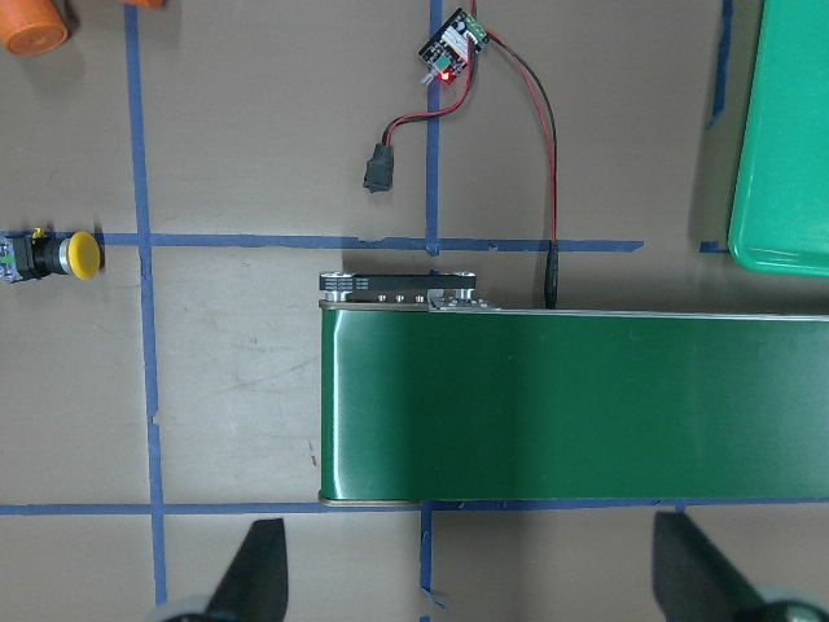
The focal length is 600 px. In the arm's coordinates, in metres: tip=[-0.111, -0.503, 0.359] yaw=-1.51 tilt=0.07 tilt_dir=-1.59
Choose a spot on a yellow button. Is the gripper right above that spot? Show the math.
Yellow button: at (84, 252)
Going straight down, the gripper lands at: (409, 345)
Gap right in the image ≈ -0.252 m
Gap up in the image ≈ 0.073 m
Image right, in the arm's axes = (cos(yaw), sin(yaw)) = (cos(-1.51), sin(-1.51)) = (0.061, -0.998)
Image up, in the arm's axes = (-sin(yaw), cos(yaw)) = (0.998, 0.061)
Move = gap right × image right + gap up × image up = -0.252 × (0.061, -0.998) + 0.073 × (0.998, 0.061) = (0.057, 0.256) m
Target = tip + move = (-0.111, -0.503) + (0.057, 0.256) = (-0.054, -0.247) m
Length of the move = √(0.057² + 0.256²) = 0.262 m
Lined up (within 0.02 m)? 0.262 ≥ 0.02, so no
